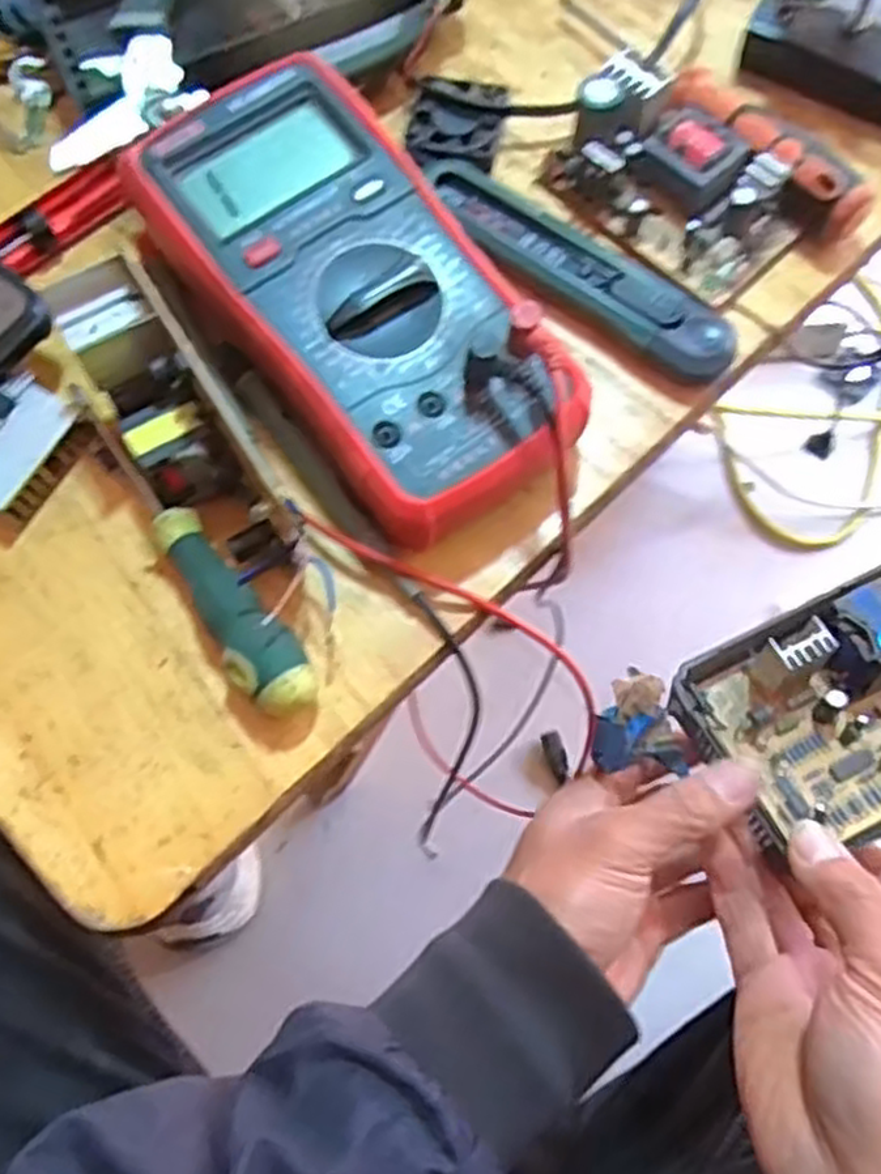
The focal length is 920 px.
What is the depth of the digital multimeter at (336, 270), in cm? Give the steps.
Edge pixels: (201, 104), (511, 494)
True size across the line of sight ≈ 18.1 cm
Size in pixels = √((511 - 201)² + (494 - 104)²) = 498 px
Depth = focal length × true size / size in pixels = 920 × 18.1 / 498 = 33.4 cm
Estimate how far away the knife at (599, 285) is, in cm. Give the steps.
Edge pixels: (425, 171), (730, 365)
True size across the line of sight ≈ 14.2 cm
Size in pixels = √((730 - 425)² + (365 - 171)²) = 361 px
Depth = focal length × true size / size in pixels = 920 × 14.2 / 361 = 36.2 cm
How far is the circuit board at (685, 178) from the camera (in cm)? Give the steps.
Edge pixels: (579, 84), (787, 250)
True size across the line of sight ≈ 10.7 cm
Size in pixels = √((787 - 579)² + (250 - 84)²) = 266 px
Depth = focal length × true size / size in pixels = 920 × 10.7 / 266 = 37.0 cm
